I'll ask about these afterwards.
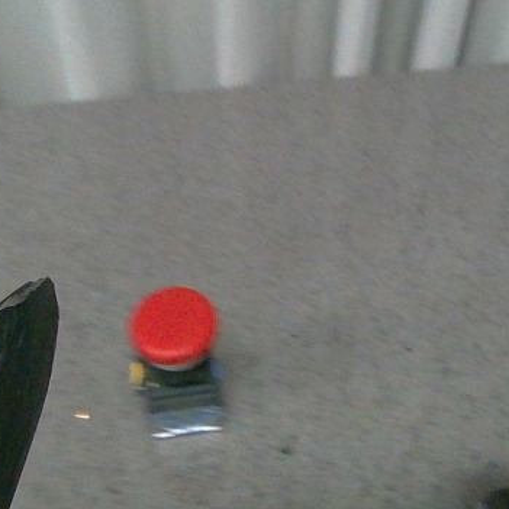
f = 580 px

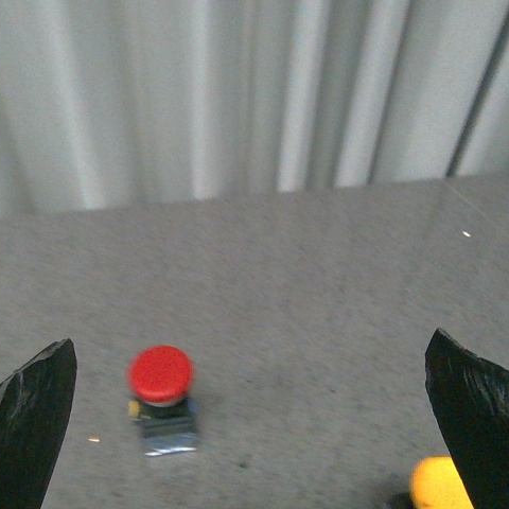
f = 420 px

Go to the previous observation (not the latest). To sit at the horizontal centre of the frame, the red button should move right.
